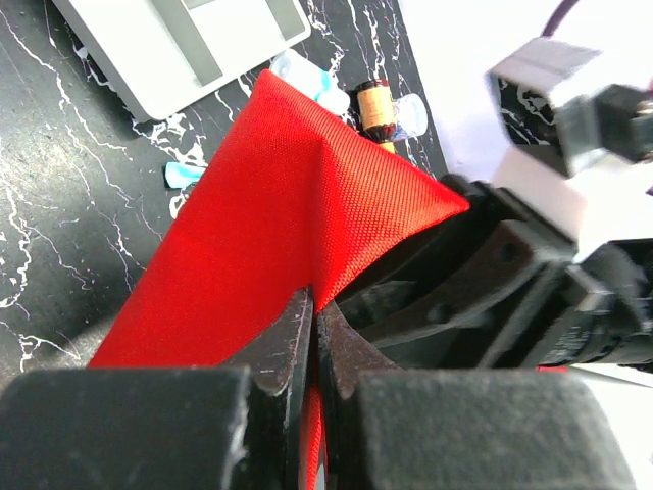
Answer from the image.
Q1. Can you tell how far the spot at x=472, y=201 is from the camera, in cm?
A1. 17.0

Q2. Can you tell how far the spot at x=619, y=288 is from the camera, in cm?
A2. 18.6

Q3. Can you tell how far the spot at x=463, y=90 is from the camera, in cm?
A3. 70.6

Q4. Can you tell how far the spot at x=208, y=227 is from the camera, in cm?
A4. 18.3

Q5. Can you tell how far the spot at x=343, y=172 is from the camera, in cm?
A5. 14.9

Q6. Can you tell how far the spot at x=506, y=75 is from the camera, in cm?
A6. 14.9

